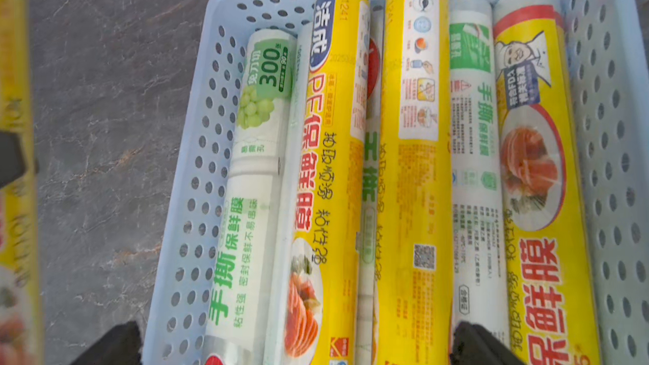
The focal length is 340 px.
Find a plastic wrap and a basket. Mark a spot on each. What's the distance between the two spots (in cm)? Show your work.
Plastic wrap: pixel (416, 173), depth ≈ 17.8 cm
Basket: pixel (647, 108), depth ≈ 14.8 cm
Offset in the image plane ≈ 9.3 cm
Depth offset = 17.8 − 14.8 = 3.0 cm
Total distance = √(offset in the image plane² + depth offset²) = √(9.3² + 3.0²) = 9.8 cm
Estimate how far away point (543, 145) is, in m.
0.194
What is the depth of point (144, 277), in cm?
32.8
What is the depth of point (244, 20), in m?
0.286
